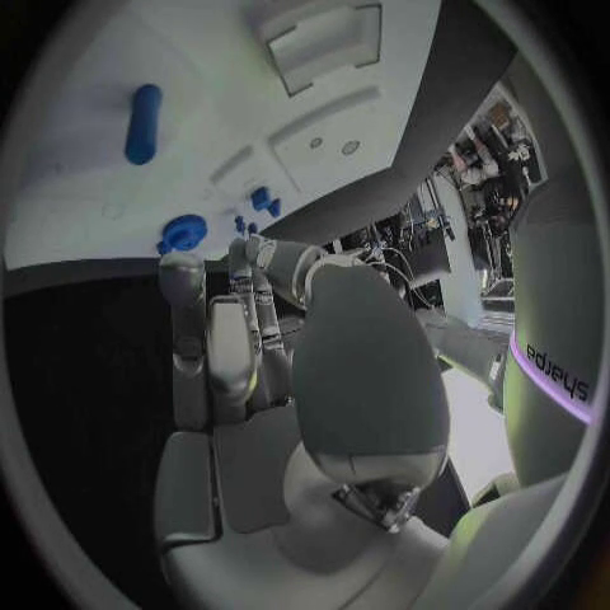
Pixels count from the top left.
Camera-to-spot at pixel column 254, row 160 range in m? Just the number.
0.145
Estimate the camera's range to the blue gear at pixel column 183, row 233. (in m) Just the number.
0.185
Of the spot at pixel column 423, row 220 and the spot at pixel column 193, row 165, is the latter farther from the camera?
no
